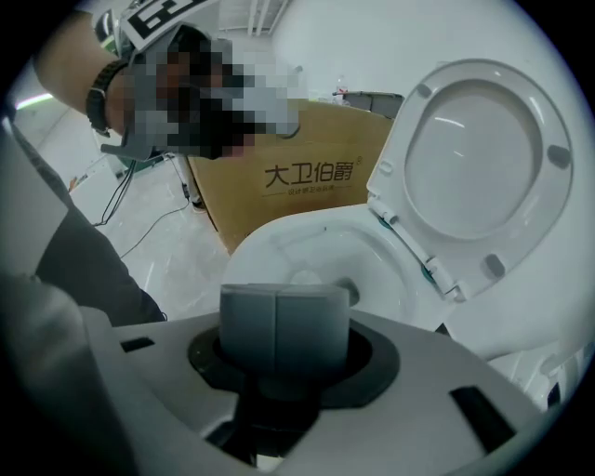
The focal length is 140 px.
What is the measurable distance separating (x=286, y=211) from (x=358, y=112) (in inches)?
17.37

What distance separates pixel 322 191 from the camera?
1.786ft

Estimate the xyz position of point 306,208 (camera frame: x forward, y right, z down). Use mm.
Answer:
(578, 39, -111)

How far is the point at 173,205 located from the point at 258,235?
4.123ft

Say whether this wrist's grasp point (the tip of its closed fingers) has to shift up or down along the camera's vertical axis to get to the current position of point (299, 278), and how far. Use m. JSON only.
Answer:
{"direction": "down", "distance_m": 0.064}

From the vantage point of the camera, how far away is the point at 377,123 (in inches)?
15.23

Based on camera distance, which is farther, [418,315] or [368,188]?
[368,188]

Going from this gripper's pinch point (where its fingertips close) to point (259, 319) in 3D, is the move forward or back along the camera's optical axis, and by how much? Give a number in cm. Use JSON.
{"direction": "back", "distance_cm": 4.0}

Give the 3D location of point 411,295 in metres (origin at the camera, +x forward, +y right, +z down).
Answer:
(0.221, 0.226, 0.119)

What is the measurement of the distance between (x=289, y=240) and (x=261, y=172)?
246 mm

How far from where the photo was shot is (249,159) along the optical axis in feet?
1.254

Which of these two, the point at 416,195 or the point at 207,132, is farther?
the point at 416,195

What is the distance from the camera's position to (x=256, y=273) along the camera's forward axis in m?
0.274

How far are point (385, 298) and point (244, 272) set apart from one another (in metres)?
0.335

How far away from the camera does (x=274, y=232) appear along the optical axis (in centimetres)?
31.6

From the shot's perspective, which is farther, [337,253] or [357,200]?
[357,200]

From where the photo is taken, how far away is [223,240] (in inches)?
22.25

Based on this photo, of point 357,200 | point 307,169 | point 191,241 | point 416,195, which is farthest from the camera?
point 191,241

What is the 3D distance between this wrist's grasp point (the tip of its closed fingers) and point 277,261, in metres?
0.228

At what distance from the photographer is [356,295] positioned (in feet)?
1.306

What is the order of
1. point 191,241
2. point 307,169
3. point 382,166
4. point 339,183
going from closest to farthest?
point 382,166 → point 307,169 → point 339,183 → point 191,241

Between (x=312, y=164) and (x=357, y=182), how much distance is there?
23.5 cm

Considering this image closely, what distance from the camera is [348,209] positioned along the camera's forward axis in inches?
14.94

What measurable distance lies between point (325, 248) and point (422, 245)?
242 mm

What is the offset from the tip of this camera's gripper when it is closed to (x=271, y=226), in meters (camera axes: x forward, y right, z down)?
(0.214, -0.050, -0.074)

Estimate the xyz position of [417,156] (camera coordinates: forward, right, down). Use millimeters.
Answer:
(218, 255, -166)

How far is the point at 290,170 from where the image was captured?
1.465 feet
